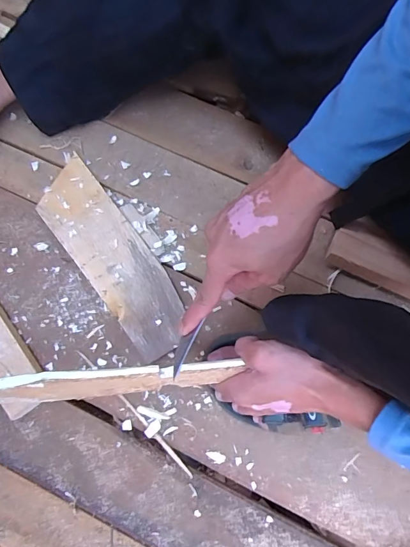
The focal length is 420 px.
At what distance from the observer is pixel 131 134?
59.0 cm

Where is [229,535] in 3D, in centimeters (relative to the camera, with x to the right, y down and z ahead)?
(2.7, 28.9, 45.9)

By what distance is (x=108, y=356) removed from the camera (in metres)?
0.509

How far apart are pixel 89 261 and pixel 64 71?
9.24 inches

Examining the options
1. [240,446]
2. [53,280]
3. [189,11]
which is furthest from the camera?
[53,280]

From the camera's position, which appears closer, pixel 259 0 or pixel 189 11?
pixel 259 0

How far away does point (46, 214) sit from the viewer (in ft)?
1.758

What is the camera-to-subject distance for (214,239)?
34.9cm

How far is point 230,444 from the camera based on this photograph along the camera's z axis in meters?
0.487

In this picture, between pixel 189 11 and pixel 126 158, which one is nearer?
pixel 189 11

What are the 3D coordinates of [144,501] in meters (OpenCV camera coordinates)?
(-0.068, 0.257, 0.467)

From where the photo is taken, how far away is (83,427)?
0.488 m

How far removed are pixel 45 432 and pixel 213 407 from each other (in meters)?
0.199

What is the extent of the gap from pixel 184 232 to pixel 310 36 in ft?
0.872

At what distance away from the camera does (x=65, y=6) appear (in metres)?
0.470

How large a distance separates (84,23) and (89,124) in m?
0.148

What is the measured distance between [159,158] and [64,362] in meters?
0.299

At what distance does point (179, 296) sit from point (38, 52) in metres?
0.342

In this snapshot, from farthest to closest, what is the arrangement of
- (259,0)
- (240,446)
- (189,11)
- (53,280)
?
(53,280) → (240,446) → (189,11) → (259,0)

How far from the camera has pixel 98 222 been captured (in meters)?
0.537

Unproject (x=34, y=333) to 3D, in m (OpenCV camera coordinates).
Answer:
(-0.213, 0.075, 0.519)

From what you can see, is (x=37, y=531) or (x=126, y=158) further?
(x=126, y=158)

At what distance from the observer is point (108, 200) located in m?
0.545
